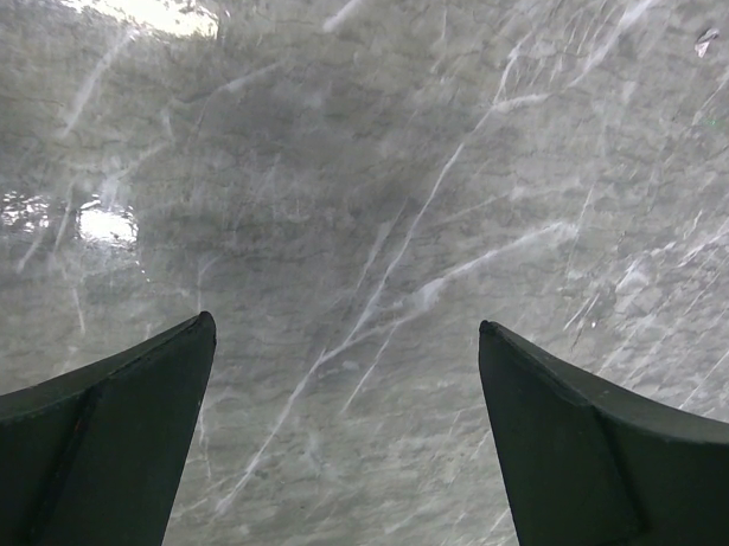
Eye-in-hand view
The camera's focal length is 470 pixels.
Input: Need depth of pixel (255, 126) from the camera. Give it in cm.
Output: 18.3 cm
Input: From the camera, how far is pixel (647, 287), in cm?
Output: 29.0 cm
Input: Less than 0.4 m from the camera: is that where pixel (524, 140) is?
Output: Yes
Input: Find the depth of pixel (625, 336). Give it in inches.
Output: 11.8 in
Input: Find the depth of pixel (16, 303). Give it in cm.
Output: 18.0 cm
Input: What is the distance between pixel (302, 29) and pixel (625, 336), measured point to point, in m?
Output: 0.267 m
